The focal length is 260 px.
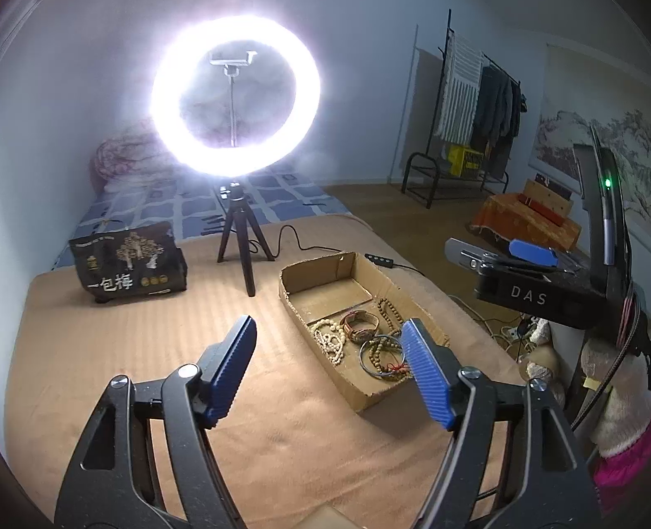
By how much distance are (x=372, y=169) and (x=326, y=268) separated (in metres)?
1.850

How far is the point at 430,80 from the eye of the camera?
1.737m

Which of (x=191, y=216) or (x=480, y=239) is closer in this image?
(x=191, y=216)

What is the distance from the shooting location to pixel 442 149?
2122mm

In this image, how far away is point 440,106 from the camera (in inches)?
60.37

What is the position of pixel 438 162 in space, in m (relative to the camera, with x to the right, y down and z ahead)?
(0.920, -0.822, 1.817)

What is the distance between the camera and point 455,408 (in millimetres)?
66

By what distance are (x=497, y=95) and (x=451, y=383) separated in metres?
2.488

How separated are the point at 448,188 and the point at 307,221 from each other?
2225 millimetres

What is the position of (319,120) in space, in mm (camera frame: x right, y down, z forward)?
(-44, -1030, 1619)

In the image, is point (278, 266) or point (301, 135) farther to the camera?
point (278, 266)

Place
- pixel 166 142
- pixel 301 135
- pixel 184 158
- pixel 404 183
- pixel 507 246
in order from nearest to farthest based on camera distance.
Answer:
pixel 166 142
pixel 184 158
pixel 301 135
pixel 507 246
pixel 404 183

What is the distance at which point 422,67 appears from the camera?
1626mm

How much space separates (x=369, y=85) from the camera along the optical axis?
1.586 m

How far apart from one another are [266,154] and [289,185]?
0.661m

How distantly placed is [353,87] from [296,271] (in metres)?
1.737

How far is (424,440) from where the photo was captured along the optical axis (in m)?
0.263

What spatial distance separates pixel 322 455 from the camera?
24.6 cm

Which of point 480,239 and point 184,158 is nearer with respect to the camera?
point 184,158

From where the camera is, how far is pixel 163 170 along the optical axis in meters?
0.911

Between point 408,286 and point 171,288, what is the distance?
48.2cm

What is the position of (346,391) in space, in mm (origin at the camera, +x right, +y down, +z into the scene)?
(26, 164, 298)

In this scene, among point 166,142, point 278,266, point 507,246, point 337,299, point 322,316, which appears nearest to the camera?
point 166,142
